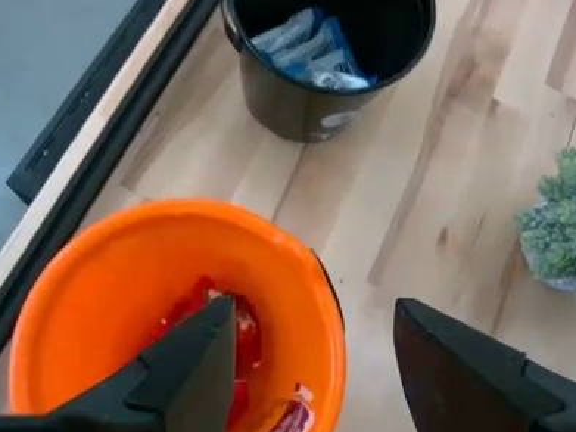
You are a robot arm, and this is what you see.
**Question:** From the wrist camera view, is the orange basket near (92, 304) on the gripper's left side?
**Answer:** Yes

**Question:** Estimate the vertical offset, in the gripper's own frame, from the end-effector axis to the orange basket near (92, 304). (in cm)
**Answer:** 7.6 centimeters down

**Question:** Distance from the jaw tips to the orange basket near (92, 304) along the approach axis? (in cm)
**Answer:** 14.8 centimeters

